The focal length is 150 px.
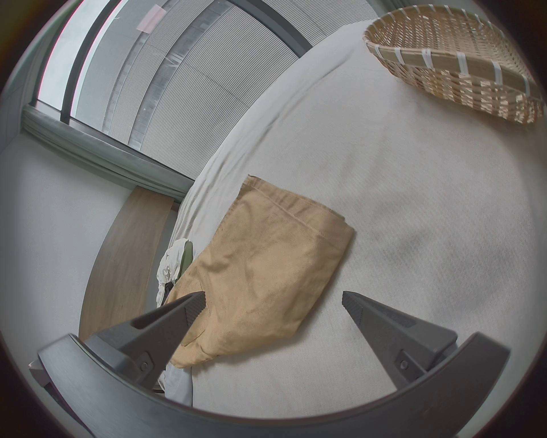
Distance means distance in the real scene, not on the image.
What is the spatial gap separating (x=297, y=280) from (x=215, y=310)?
0.523 feet

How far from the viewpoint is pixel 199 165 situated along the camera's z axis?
111.5 centimetres

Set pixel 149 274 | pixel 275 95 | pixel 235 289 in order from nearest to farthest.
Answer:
pixel 235 289
pixel 275 95
pixel 149 274

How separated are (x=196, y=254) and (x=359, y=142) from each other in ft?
1.57

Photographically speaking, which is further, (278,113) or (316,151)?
(278,113)

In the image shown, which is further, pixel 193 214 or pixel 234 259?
pixel 193 214

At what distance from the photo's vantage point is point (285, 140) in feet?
0.89

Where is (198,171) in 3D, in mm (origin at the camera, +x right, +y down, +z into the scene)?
(-633, -412, 1152)

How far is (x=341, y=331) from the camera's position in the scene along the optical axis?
0.310 ft

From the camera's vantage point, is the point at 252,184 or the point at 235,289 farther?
the point at 252,184

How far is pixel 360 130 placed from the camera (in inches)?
5.76

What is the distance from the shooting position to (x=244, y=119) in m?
0.69

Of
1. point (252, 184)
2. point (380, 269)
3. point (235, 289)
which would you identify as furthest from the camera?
point (252, 184)

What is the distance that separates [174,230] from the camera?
96.4 centimetres

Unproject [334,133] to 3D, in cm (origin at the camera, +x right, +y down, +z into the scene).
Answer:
(8.6, -12.0, 17.8)

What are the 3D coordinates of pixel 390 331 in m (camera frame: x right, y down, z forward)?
(0.050, 0.047, 0.042)

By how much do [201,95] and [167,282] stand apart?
113.5 cm

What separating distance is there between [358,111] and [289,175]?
0.14 metres

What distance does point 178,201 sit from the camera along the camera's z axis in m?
1.25

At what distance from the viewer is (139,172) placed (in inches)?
36.03

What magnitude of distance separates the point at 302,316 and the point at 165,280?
0.59 metres

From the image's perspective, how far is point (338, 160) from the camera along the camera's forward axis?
0.521 feet

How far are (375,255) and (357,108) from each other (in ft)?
0.66
